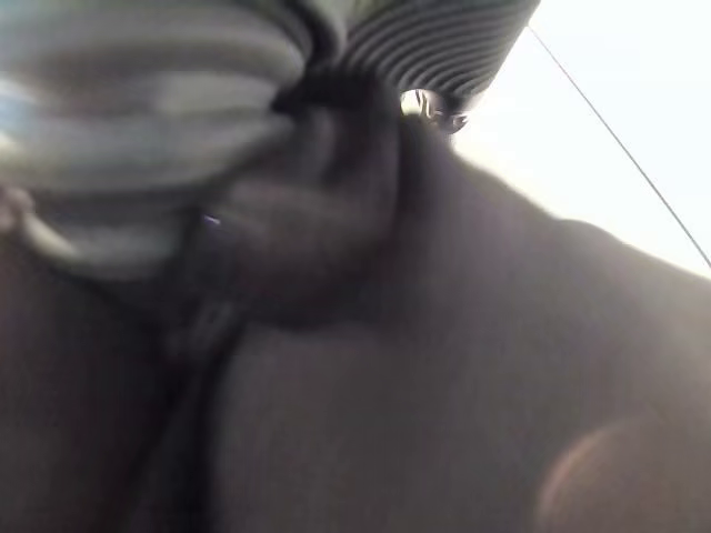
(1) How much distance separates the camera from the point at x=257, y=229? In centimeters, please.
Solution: The depth is 7.6 centimeters.
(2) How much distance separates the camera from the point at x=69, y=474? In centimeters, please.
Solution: The depth is 7.1 centimeters.
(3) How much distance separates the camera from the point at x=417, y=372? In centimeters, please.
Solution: The depth is 7.4 centimeters.
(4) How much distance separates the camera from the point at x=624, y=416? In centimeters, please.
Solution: The depth is 6.3 centimeters.
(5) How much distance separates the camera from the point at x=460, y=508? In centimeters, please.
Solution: The depth is 5.6 centimeters.
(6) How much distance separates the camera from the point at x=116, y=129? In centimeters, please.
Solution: The depth is 7.5 centimeters.
